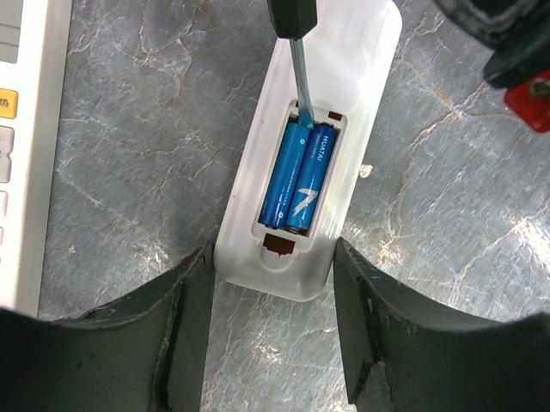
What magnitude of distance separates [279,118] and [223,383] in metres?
0.124

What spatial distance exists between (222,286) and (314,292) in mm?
43

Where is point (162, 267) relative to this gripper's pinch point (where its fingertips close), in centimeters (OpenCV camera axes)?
(-5.0, 0.8, 0.1)

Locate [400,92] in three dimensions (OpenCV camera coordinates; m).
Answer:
(0.058, -0.055, 0.161)

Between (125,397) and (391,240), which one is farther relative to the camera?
(391,240)

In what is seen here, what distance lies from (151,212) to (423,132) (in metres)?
0.133

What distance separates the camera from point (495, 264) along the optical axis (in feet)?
0.582

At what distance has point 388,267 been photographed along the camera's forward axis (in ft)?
0.549

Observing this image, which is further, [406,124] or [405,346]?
[406,124]

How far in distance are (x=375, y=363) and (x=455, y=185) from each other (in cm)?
11.9

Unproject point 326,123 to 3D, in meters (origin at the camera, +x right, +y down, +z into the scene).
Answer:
(0.019, -0.035, 0.139)

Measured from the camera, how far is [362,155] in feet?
0.471

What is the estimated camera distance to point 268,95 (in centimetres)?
13.7

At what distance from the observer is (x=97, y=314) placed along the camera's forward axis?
7.4 cm

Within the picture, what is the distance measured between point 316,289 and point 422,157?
0.274ft

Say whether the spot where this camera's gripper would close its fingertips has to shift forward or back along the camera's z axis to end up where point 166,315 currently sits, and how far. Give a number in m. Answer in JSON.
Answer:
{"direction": "back", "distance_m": 0.069}

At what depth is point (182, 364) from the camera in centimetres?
9.3

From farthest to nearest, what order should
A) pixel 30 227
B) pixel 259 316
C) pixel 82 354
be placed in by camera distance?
1. pixel 259 316
2. pixel 30 227
3. pixel 82 354

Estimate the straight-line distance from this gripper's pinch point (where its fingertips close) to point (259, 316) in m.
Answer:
0.034

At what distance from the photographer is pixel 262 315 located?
15.9 cm

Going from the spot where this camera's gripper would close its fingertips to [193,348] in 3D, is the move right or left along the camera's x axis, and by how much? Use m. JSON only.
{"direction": "left", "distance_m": 0.025}

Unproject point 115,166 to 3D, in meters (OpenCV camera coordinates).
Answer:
(-0.070, -0.017, 0.143)

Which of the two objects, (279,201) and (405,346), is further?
(279,201)

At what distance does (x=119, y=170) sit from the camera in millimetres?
143

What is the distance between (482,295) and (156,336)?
6.74 inches

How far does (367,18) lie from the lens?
5.44 inches

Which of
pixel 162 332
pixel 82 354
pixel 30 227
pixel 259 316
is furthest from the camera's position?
pixel 259 316
